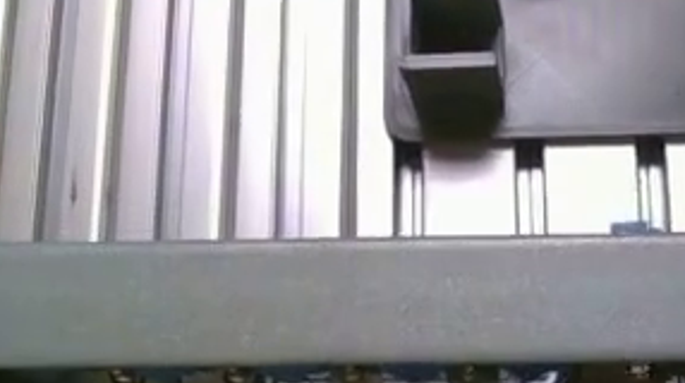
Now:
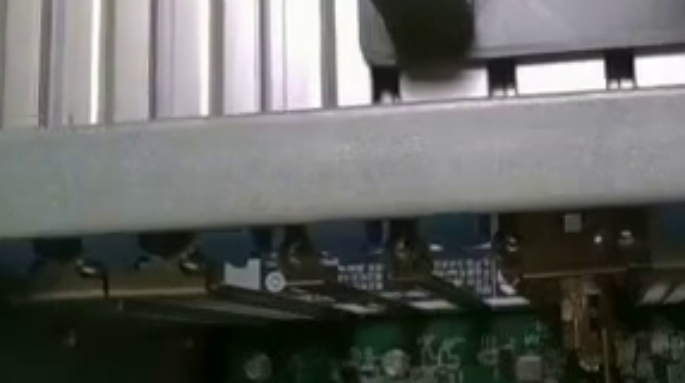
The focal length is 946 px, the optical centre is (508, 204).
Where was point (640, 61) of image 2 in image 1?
[672, 148]
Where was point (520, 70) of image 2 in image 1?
[549, 152]
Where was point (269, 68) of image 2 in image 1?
[285, 136]
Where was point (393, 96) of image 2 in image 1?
[414, 175]
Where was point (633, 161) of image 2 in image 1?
out of view
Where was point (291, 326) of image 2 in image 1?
out of view
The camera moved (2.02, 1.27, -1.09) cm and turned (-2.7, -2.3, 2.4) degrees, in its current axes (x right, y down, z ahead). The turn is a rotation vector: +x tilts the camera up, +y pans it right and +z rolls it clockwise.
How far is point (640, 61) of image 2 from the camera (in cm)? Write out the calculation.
Match in image 1: (672, 148)
Lens distortion: small
Corrected for the turn = (672, 148) rotated by (2.7, 2.3, -2.4) degrees = (709, 95)
Disparity in x = 709 − 640 = 69 px
Pixels from centre = 709 − 508 = 201 px
Depth = (focal length × move right − pixels from centre × move ahead) ÷ disparity = (946 × 2.02 − 201 × (-1.09)) ÷ 69 = (1910.92 − (-219.09)) ÷ 69 = 2130.01 ÷ 69 = 30.9 cm
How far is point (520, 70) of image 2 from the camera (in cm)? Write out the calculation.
Match in image 1: (549, 152)
Lens distortion: small
Corrected for the turn = (549, 152) rotated by (2.7, 2.3, -2.4) degrees = (584, 104)
Disparity in x = 584 − 520 = 64 px
Pixels from centre = 584 − 508 = 76 px
Depth = (focal length × move right − pixels from centre × move ahead) ÷ disparity = (946 × 2.02 − 76 × (-1.09)) ÷ 64 = (1910.92 − (-82.84)) ÷ 64 = 1993.76 ÷ 64 = 31.2 cm
